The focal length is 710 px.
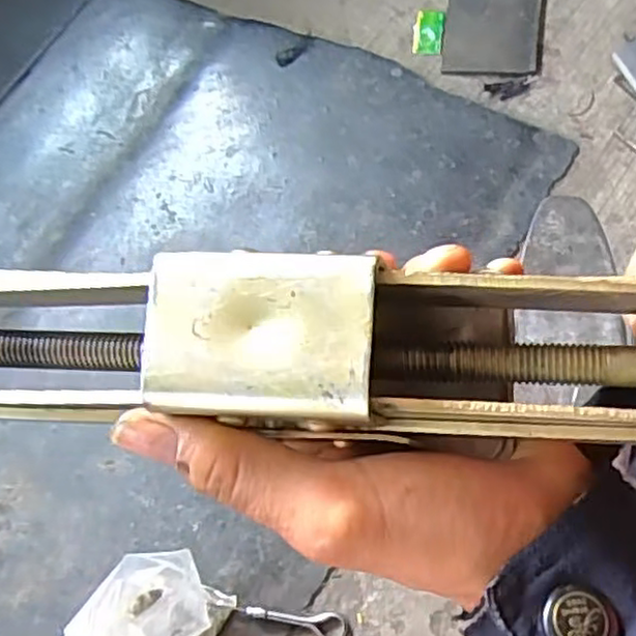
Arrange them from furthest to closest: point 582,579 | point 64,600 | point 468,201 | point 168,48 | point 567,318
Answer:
point 168,48 > point 468,201 > point 64,600 > point 567,318 > point 582,579

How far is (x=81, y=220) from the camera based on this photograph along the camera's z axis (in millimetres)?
821

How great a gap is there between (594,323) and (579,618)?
179 millimetres

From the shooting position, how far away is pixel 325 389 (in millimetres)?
179

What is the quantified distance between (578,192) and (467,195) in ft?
0.393

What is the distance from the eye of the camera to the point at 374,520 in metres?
0.185

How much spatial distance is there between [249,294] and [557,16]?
0.775 meters

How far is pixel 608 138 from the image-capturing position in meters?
0.748

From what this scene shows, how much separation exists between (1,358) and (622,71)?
73.1 cm

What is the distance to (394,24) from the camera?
85.3 cm

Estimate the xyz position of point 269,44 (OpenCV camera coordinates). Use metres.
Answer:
(-0.050, -0.315, 0.860)

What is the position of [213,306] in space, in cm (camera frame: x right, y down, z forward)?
(-2.6, -0.3, 19.0)

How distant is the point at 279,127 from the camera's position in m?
0.820

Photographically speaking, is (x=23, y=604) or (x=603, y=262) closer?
(x=603, y=262)

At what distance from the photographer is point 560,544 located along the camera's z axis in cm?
18.5

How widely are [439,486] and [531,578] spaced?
0.113 ft

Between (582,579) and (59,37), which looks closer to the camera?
(582,579)

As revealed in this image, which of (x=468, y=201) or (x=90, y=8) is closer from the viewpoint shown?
(x=468, y=201)

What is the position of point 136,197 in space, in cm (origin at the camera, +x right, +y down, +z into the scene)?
(-18.8, -12.7, 81.0)

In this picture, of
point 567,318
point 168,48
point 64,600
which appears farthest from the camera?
point 168,48

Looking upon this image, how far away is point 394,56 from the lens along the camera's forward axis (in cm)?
83.6

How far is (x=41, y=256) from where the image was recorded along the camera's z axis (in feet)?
2.670

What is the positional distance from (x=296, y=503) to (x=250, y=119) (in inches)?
27.40
